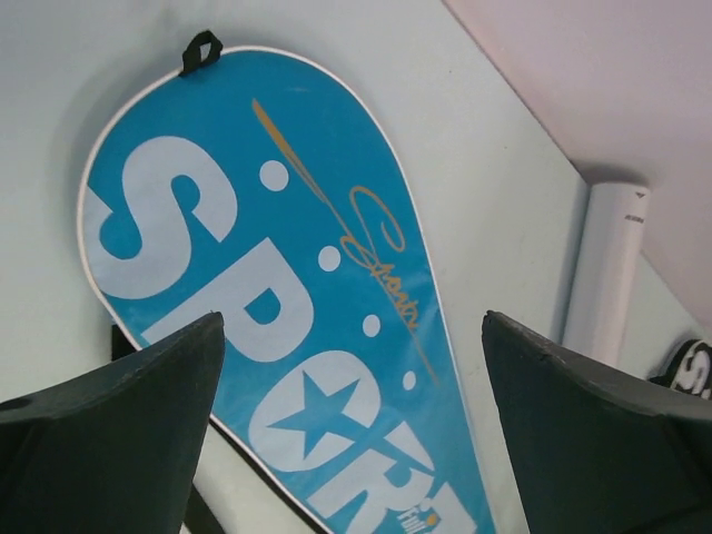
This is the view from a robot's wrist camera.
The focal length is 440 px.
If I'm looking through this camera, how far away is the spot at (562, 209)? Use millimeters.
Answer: Looks like 526 mm.
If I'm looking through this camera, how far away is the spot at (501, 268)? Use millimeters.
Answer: Looks like 481 mm.
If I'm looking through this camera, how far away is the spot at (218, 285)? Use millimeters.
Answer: Looks like 294 mm.
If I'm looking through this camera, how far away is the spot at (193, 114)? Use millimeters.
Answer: Looks like 280 mm.
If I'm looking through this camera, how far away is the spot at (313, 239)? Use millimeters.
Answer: Looks like 331 mm.
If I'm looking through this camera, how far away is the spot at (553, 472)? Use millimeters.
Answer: Looks like 97 mm.
